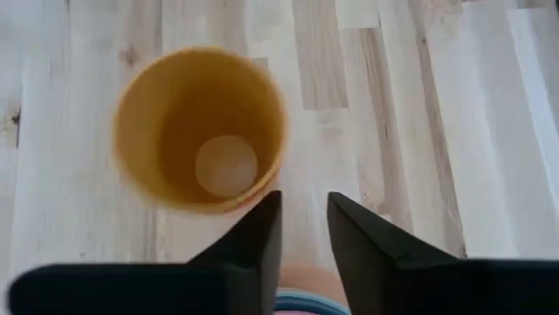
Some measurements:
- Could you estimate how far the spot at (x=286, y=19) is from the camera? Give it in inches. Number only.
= 12.4
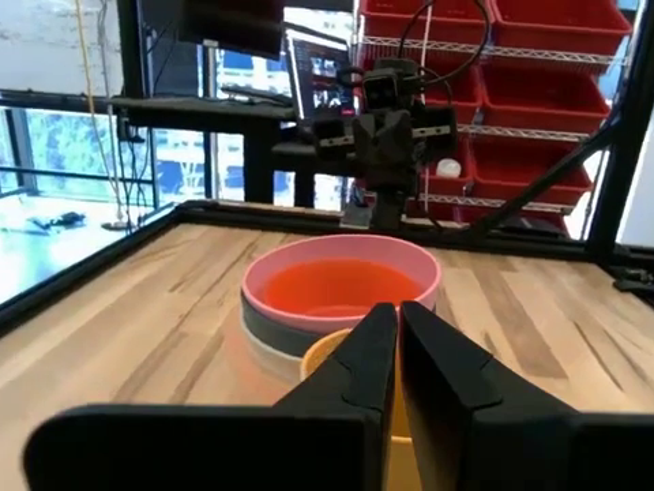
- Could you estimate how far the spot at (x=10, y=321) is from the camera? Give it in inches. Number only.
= 17.6
